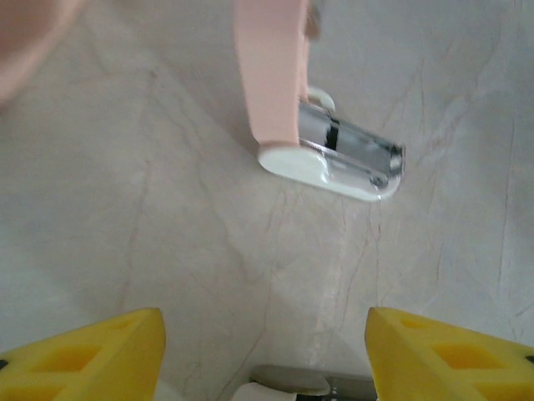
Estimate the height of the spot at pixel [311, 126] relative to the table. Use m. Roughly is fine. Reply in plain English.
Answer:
Measured up from the table, the spot at pixel [311, 126] is at 0.02 m.
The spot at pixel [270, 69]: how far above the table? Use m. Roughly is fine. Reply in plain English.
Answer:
Measured up from the table, the spot at pixel [270, 69] is at 0.06 m.
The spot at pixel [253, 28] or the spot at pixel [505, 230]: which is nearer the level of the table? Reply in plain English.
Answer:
Of the spot at pixel [253, 28] and the spot at pixel [505, 230], the spot at pixel [505, 230] is lower.
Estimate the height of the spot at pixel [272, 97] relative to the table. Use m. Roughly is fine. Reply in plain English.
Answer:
The spot at pixel [272, 97] is 0.05 m above the table.
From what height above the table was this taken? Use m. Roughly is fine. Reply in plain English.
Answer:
The camera is 0.12 m above the table.
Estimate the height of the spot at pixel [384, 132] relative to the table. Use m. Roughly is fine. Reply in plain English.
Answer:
Measured up from the table, the spot at pixel [384, 132] is at 0.00 m.
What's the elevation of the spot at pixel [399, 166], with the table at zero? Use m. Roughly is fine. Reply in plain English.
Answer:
Relative to the table, the height of the spot at pixel [399, 166] is 0.02 m.
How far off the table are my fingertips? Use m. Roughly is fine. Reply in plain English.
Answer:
To bring its tips level with the table, the hand must descend 0.03 m.
